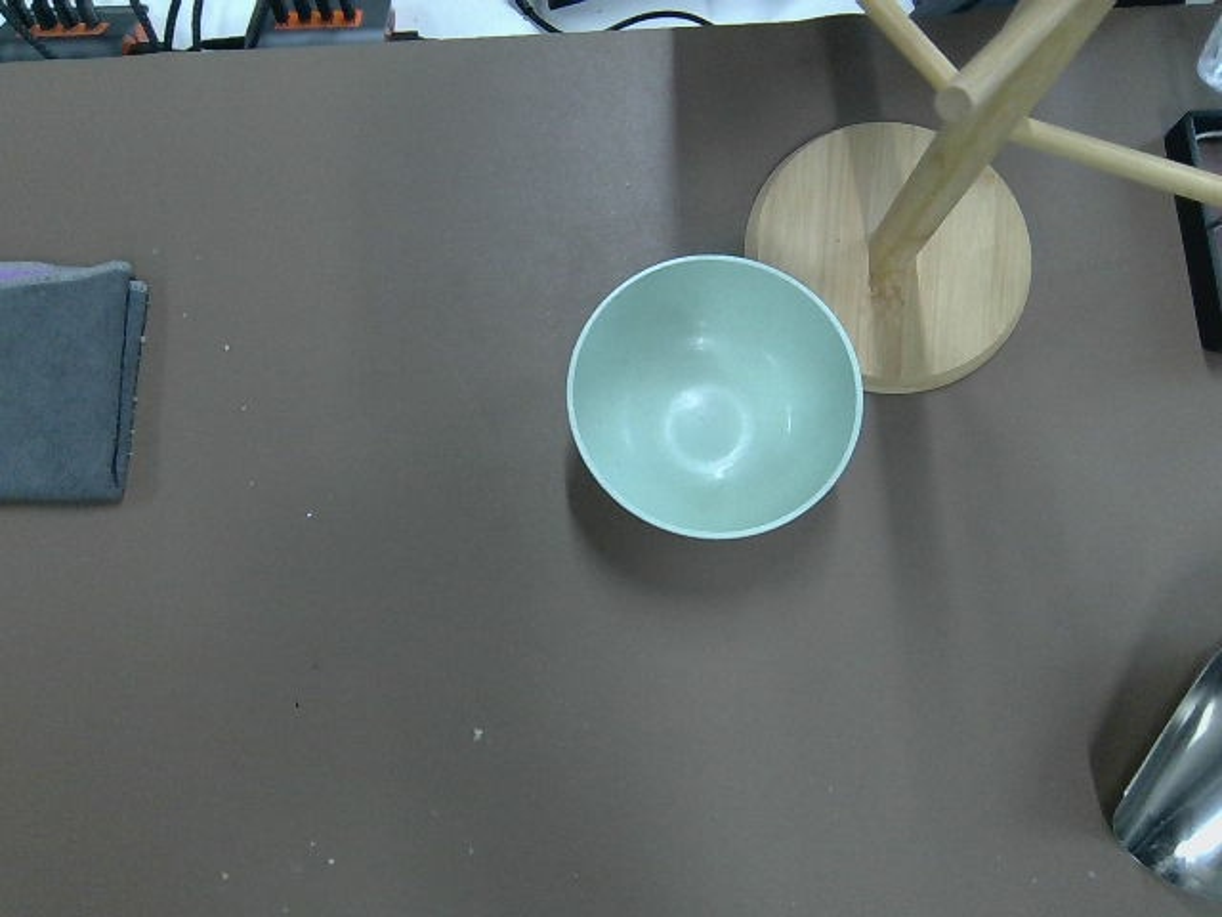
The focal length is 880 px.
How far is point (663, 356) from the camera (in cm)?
44.4
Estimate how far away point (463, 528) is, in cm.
44.7
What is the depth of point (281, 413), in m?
0.460
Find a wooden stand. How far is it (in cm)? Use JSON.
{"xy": [892, 218], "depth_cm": 42.1}
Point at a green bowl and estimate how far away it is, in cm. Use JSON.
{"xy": [715, 373], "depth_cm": 44.9}
